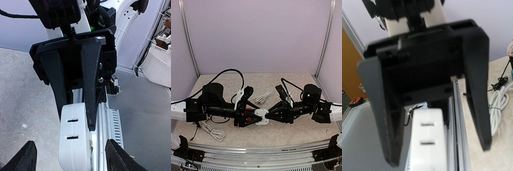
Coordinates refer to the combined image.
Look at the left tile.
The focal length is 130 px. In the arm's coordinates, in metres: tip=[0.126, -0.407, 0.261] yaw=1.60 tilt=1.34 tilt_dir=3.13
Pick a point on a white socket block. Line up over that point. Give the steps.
White socket block: at (75, 140)
Where the gripper would land: (70, 146)
Offset right in the picture ≈ -0.002 m
Offset up in the picture ≈ -0.007 m, ignoring height (the point only appears above the landing spot because of the viewpoint)
Picture right, in the arm's axes = (cos(yaw), sin(yaw)) = (cos(1.60), sin(1.60)) = (-0.029, 1.000)
Picture up, in the arm's axes = (-sin(yaw), cos(yaw)) = (-1.000, -0.029)
Move = offset right × picture right + offset up × picture up = -0.002 × (-0.029, 1.000) + (-0.007) × (-1.000, -0.029) = (0.007, -0.002) m
Target = tip + move = (0.126, -0.407) + (0.007, -0.002) = (0.133, -0.409) m
Length of the move = √(0.007² + (-0.002)²) = 0.007 m
Lined up before the move (within 0.02 m)? 0.007 < 0.02, so yes
